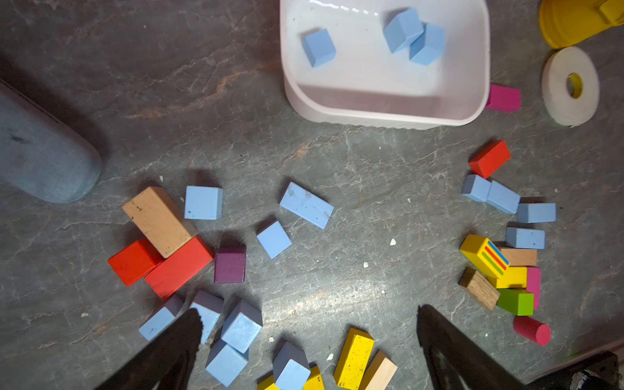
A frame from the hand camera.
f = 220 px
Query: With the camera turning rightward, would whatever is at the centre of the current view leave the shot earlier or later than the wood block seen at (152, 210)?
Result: later
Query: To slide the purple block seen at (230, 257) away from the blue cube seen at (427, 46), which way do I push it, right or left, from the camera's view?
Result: left
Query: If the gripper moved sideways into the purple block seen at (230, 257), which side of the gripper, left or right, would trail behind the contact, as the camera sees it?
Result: right
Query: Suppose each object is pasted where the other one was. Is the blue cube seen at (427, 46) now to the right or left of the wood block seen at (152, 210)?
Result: left
